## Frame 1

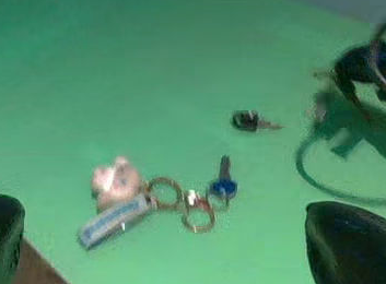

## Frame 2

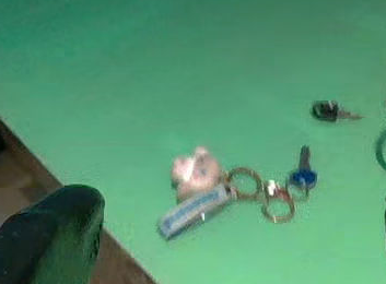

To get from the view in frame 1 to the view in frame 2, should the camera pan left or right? Left
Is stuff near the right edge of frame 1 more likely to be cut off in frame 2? Yes
